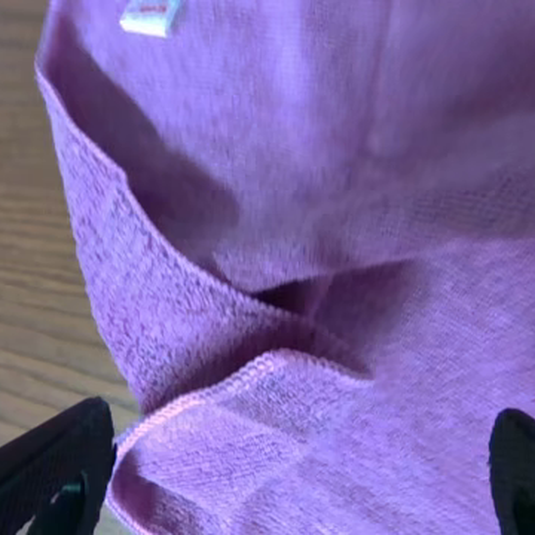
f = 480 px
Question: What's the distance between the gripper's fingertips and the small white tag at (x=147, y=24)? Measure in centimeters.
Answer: I estimate 18.2 centimeters.

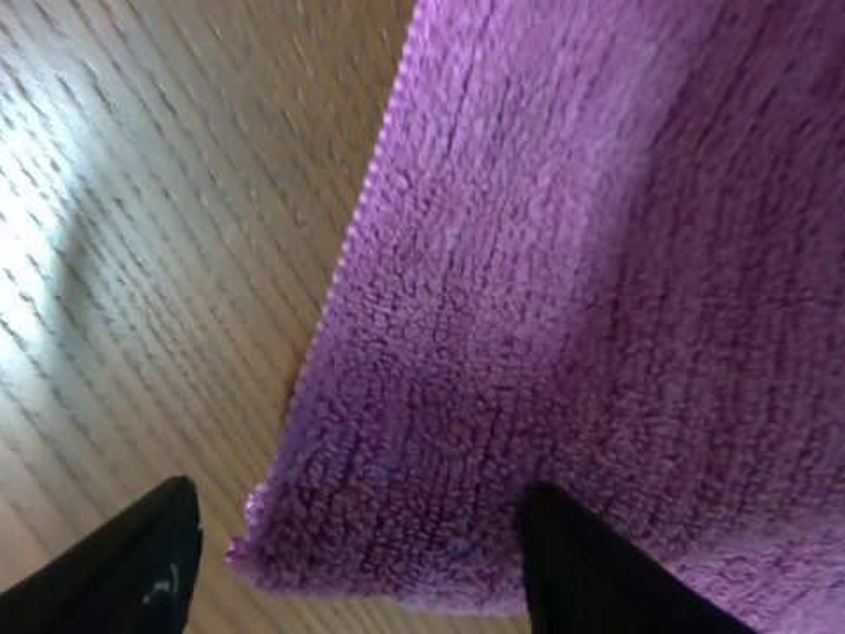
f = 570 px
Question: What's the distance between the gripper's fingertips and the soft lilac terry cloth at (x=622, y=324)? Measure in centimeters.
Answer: I estimate 5.9 centimeters.

